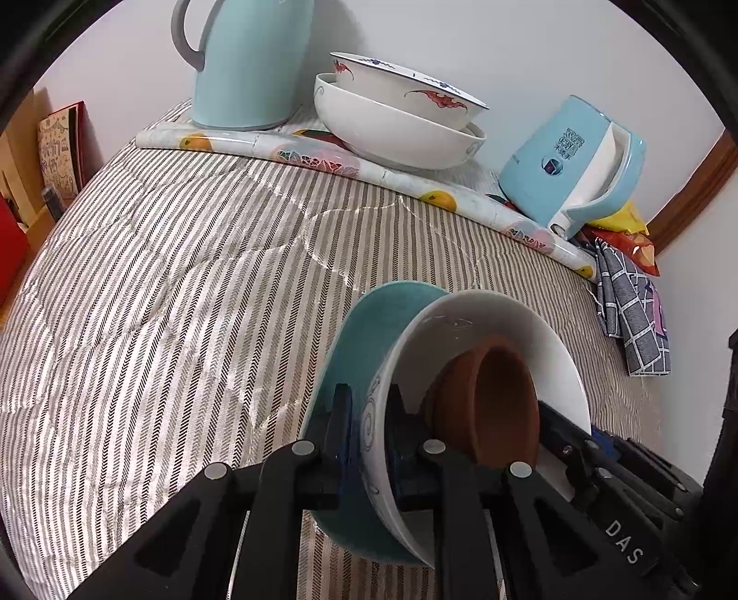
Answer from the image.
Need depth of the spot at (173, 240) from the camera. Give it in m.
0.165 meters
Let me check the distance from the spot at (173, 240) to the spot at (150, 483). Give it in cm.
16.0 centimeters
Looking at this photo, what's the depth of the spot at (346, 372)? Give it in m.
0.122 meters
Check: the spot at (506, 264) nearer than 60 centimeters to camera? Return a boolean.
True
